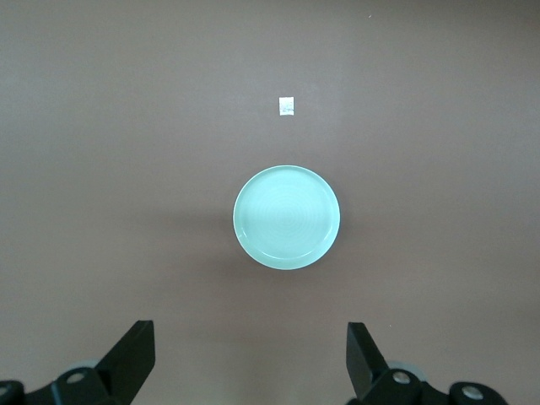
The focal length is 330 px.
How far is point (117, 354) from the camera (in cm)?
11.8
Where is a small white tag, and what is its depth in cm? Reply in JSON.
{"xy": [285, 101], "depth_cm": 54.8}
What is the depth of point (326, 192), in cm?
56.8
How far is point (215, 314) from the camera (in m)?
0.614
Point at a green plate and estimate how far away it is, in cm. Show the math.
Position in the image: (285, 215)
Edges: (249, 180), (323, 254)
Size in pixels = √((323 − 249)² + (254 − 180)²) = 105 px
True size ≈ 18.4 cm
Distance = focal length × true size / size in pixels = 330 × 18.4 / 105 = 57.8 cm
